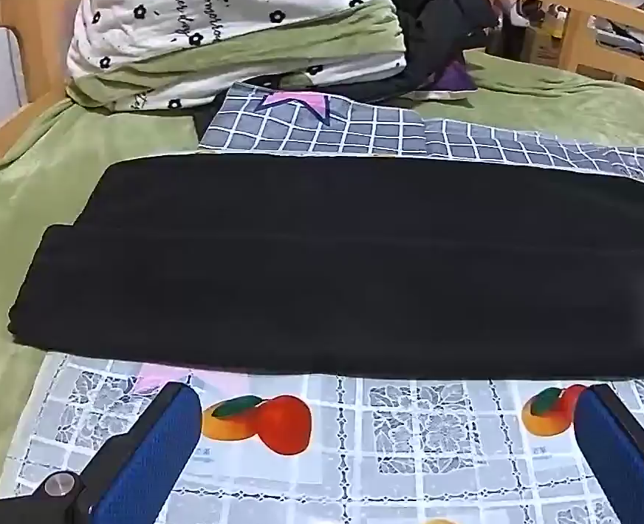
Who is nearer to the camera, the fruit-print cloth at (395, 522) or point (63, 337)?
The fruit-print cloth at (395, 522)
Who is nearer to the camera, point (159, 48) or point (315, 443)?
Point (315, 443)
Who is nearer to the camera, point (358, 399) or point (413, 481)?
Point (413, 481)
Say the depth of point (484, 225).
49 cm
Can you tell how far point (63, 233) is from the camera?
43 cm
